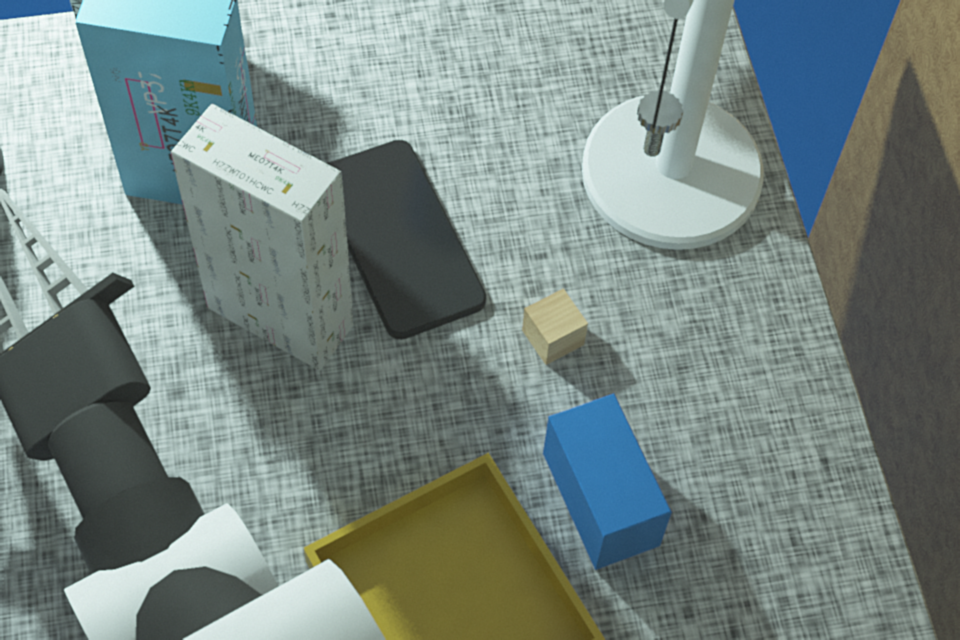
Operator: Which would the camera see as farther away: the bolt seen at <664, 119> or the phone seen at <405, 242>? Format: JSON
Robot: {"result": "phone"}
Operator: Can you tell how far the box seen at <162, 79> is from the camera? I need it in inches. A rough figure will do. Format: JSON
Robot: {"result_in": 39}
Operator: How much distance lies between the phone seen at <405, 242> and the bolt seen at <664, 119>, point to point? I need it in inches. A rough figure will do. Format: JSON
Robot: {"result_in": 11}
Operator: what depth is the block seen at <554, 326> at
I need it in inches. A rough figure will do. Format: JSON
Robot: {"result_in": 41}
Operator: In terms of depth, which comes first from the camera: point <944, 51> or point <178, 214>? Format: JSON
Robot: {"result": "point <178, 214>"}
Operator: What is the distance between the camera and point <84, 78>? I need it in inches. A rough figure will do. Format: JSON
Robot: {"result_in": 46}
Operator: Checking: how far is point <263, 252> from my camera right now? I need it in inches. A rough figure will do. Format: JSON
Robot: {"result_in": 38}
